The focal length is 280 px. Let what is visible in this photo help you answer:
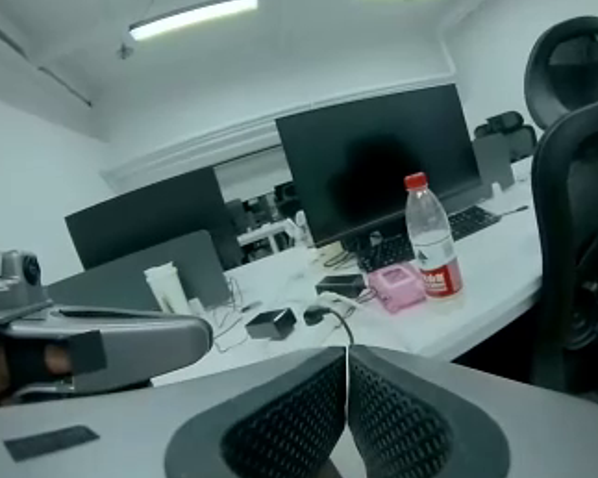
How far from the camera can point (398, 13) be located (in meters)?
3.11

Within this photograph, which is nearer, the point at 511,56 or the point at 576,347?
the point at 576,347

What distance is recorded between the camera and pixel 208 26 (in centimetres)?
291.9

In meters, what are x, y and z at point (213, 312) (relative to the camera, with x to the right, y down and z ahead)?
(-0.269, 0.230, 0.890)

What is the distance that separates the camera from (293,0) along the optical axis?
2.74 meters

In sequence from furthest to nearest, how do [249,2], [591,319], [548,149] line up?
[249,2] → [591,319] → [548,149]

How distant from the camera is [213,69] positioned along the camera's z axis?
317.1cm

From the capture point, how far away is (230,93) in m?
3.25

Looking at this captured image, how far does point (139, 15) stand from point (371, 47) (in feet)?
9.42

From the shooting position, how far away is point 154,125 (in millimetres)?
3273

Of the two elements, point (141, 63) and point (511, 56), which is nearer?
point (511, 56)

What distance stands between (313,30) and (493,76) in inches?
98.63

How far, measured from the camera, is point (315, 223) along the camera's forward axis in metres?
0.76

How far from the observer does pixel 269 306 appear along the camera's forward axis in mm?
779

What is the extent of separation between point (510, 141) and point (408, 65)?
7.282ft

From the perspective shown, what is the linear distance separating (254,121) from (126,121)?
1.66m

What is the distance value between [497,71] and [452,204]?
10.980 feet

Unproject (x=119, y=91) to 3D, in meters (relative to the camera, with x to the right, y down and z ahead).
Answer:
(-2.379, -1.786, 3.139)

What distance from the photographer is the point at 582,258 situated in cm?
34.6

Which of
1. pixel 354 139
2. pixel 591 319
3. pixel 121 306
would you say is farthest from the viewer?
pixel 121 306

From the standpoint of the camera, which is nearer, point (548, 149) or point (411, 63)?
point (548, 149)

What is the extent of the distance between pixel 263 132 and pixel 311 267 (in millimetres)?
2830

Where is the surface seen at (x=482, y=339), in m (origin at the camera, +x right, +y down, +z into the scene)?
(0.289, 0.174, 0.389)
